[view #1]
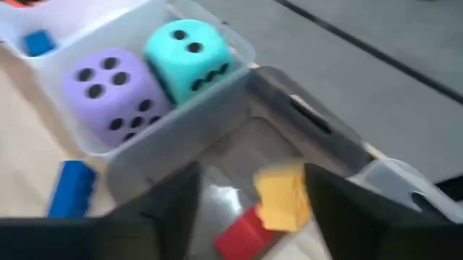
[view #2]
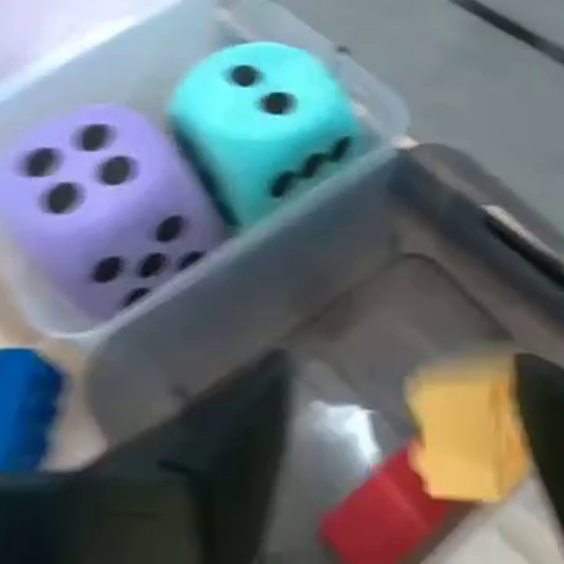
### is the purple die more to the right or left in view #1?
left

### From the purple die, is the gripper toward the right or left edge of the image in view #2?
right

